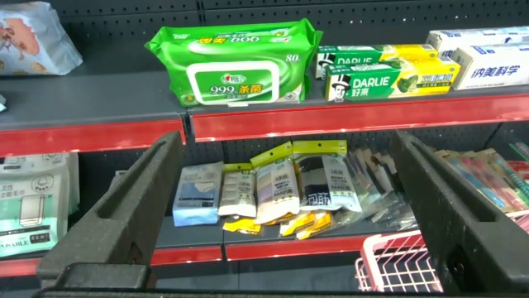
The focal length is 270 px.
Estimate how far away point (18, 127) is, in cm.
39.8
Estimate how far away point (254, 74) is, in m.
0.342
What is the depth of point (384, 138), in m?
0.831
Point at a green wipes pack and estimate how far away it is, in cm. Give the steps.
Position in the image: (235, 61)
Edge pixels: (167, 68), (312, 59)
Size in the image = sqrt((312 - 167)^2 + (68 - 59)^2) = 145 px
Actual size ≈ 18.0 cm
Depth = focal length * actual size / size in the image = 270 * 18.0 / 145 = 33.5 cm
